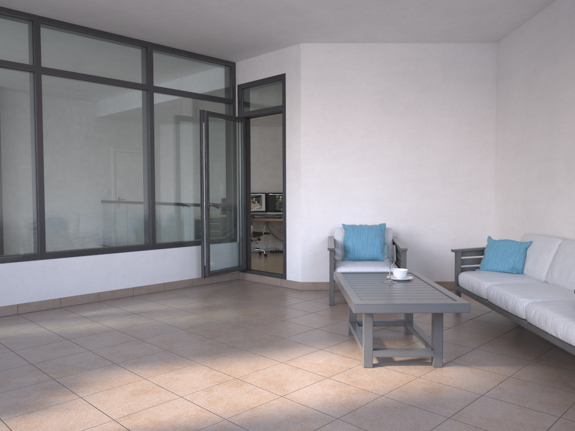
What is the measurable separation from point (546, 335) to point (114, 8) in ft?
14.8

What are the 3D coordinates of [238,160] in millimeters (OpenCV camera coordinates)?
(-636, -716, 6516)

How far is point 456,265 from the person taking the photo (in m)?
4.85

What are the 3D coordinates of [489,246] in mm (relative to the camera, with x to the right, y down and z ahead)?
(1927, 291, 4740)

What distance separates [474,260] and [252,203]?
20.6 ft

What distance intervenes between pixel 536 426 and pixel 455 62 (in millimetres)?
4460

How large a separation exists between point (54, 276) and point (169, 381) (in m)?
2.59

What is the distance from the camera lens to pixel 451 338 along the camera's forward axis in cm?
392

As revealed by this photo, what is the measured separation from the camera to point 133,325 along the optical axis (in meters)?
4.36

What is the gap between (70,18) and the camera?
495 cm

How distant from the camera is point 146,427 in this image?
2.44 m

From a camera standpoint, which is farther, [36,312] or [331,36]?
[331,36]

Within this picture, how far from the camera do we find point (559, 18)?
449 cm

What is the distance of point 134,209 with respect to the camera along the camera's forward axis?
568 cm

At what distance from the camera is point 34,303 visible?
192 inches

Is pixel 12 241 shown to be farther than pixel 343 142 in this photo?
No

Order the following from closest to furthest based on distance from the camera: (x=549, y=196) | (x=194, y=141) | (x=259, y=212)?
(x=549, y=196)
(x=194, y=141)
(x=259, y=212)

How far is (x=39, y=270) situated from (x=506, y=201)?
197 inches

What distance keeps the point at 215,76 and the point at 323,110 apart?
1.59m

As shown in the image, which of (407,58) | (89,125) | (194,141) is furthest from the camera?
(194,141)

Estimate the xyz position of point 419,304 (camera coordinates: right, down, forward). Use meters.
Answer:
(0.80, 0.54, 3.02)

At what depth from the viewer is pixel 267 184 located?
10.7 metres

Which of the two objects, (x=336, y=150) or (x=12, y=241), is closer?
(x=12, y=241)
